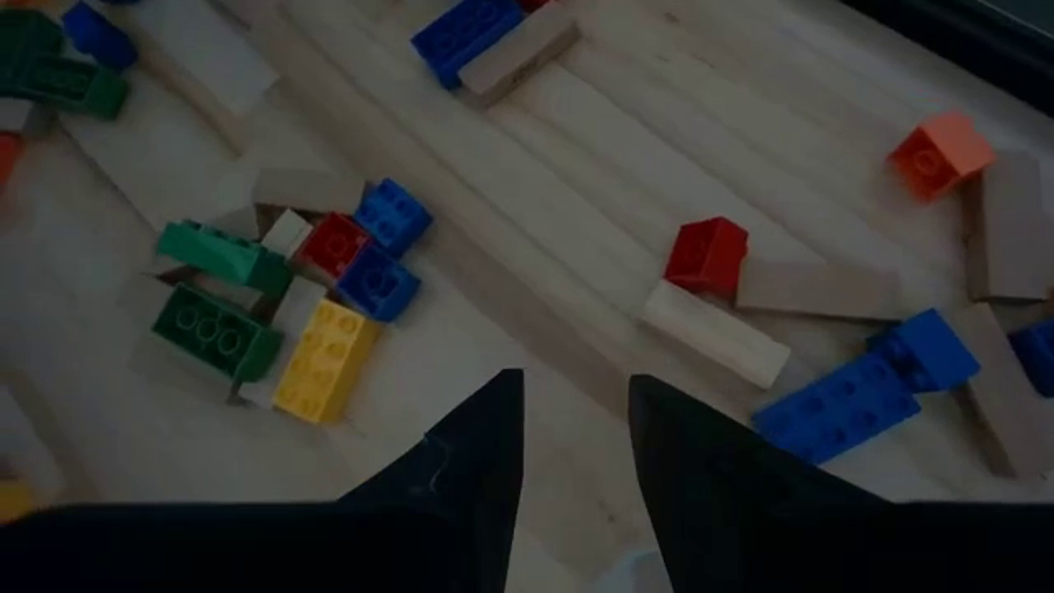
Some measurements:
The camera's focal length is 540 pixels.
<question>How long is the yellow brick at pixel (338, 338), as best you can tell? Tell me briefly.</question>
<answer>Approximately 6 centimetres.</answer>
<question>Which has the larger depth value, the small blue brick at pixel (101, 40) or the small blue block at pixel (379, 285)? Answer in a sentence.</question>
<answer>The small blue brick is the farther one.</answer>
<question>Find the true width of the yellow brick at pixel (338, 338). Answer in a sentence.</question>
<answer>I'd say 4 centimetres.</answer>
